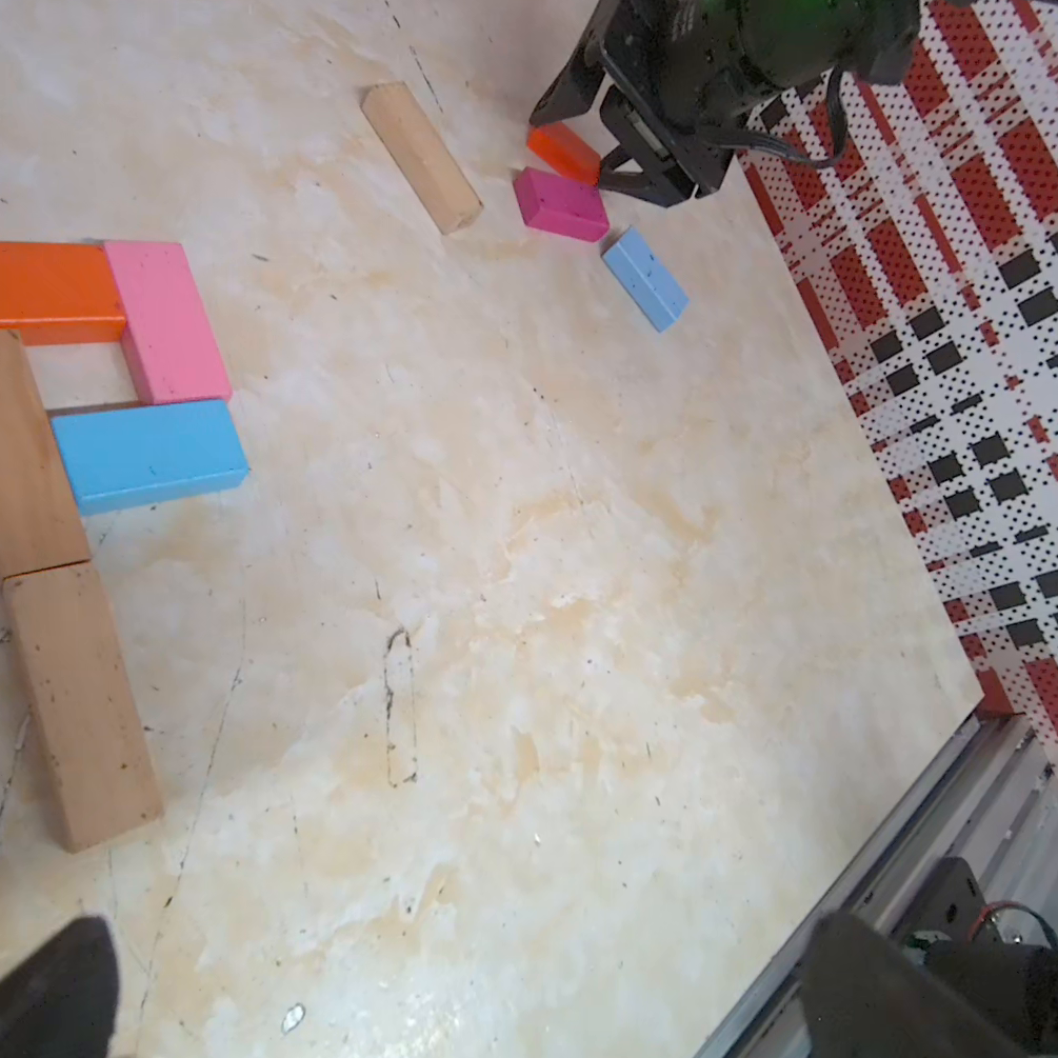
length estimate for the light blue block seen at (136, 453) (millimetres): 56
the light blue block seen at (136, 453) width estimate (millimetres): 31
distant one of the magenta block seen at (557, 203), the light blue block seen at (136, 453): magenta block
